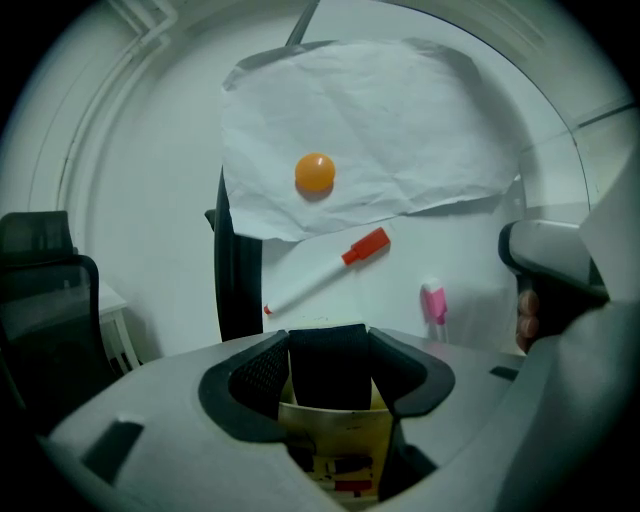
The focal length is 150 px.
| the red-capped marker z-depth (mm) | 112 |
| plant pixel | plant not visible |
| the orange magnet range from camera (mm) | 99 |
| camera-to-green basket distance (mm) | not visible |
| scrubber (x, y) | not in the image |
